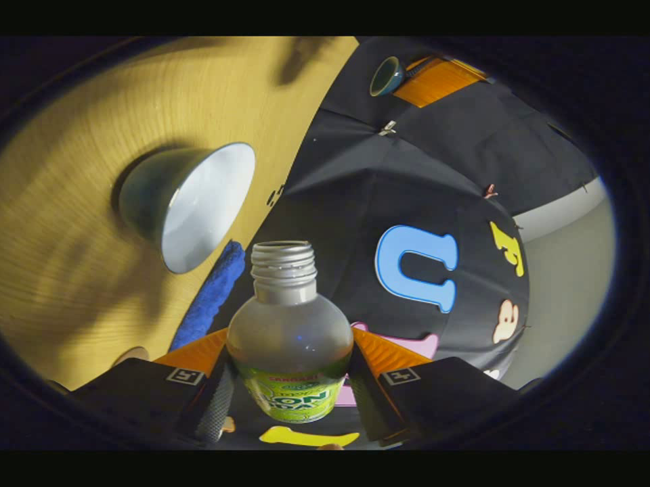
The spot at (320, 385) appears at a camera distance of 0.09 metres.
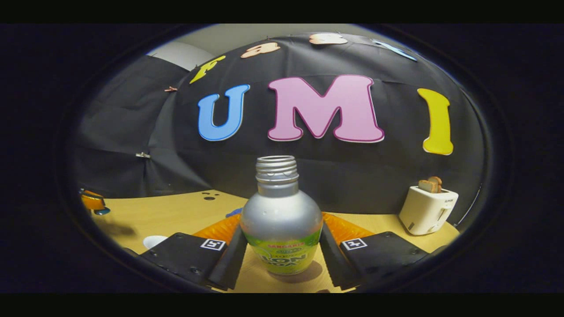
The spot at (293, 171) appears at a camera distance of 0.09 metres.
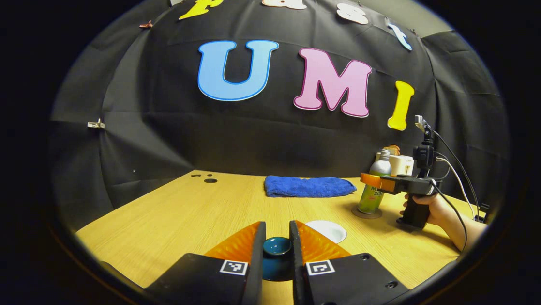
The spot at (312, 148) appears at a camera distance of 0.65 metres.
